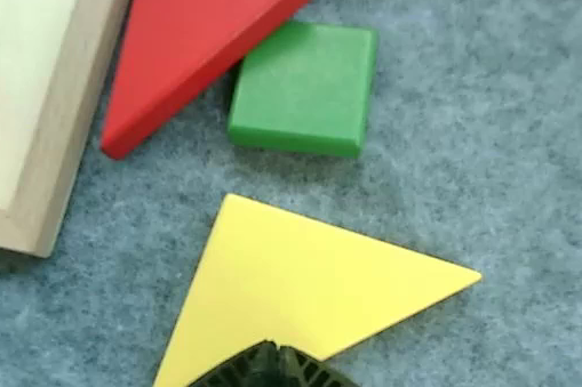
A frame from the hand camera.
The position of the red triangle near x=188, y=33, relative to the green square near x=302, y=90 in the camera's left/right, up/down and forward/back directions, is 2.8 centimeters to the left, 1.3 centimeters up and 0.3 centimeters back.
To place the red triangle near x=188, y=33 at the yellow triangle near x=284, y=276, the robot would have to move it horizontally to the right in the image.
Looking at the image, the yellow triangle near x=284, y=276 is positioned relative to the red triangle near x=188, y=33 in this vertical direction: down.
